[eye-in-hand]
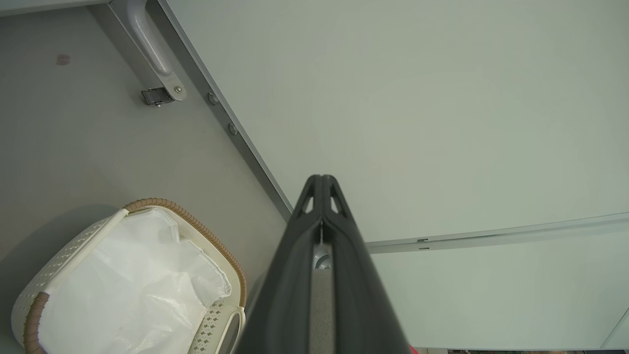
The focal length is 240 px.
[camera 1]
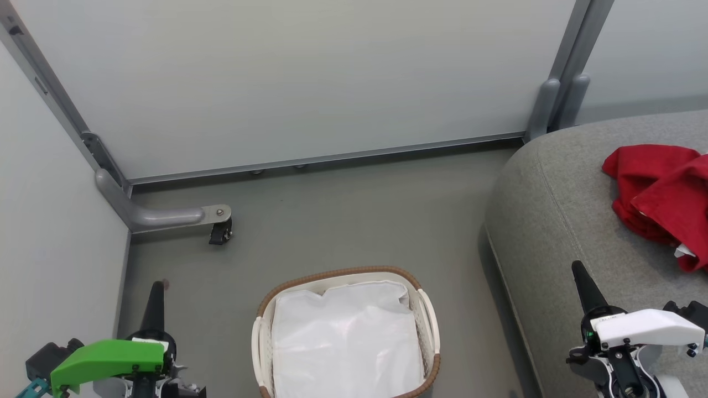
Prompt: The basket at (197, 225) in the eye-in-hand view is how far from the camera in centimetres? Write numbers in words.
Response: forty-one centimetres

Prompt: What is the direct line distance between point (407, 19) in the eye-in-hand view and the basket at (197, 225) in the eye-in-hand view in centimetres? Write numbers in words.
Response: fifty-four centimetres

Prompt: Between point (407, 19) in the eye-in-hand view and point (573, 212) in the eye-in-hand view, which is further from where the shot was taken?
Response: point (573, 212) in the eye-in-hand view

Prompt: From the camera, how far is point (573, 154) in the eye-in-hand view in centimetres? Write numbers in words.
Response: fifty-four centimetres

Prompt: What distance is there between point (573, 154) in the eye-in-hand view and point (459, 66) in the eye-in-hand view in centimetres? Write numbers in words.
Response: thirty-six centimetres

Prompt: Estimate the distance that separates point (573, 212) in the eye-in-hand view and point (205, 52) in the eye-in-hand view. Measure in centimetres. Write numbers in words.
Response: one hundred seven centimetres

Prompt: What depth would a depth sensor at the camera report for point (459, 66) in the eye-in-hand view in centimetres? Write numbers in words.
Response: forty-nine centimetres

